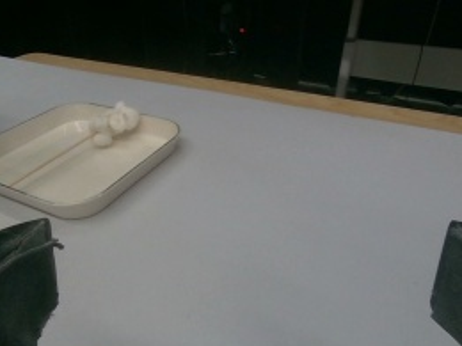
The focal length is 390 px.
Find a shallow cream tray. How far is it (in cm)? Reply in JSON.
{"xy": [84, 212], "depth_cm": 26.9}
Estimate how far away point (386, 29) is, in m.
1.493
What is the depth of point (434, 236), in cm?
25.0
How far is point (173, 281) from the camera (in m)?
0.228
